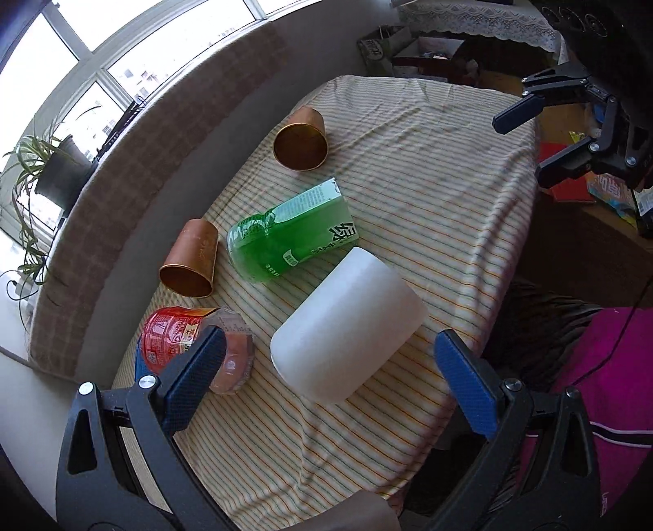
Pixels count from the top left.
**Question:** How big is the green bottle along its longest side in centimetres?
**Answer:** Roughly 11.3 centimeters.

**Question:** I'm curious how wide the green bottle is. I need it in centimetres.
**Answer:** Roughly 5.6 centimeters.

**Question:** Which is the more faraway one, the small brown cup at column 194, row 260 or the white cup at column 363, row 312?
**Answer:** The small brown cup.

